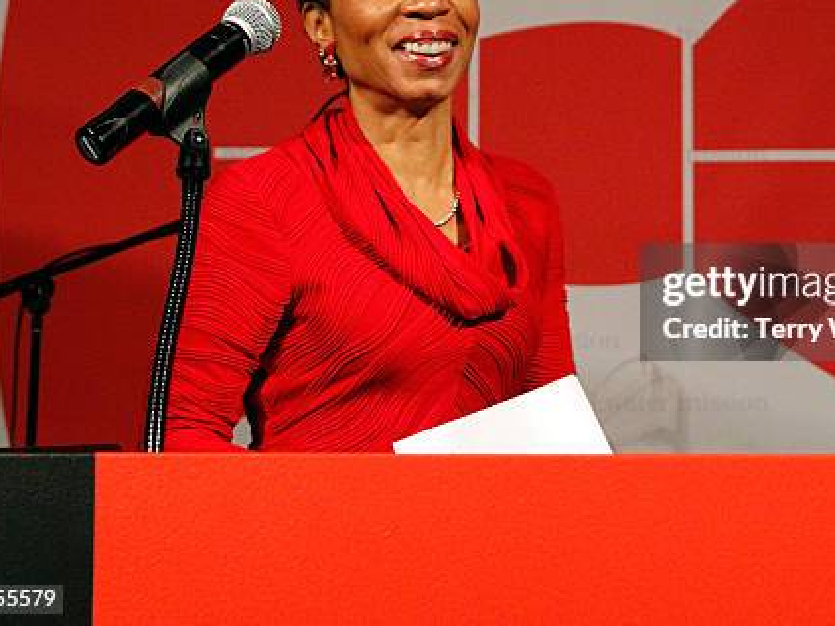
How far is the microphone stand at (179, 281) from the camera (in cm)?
273.5
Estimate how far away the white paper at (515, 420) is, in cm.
275.2
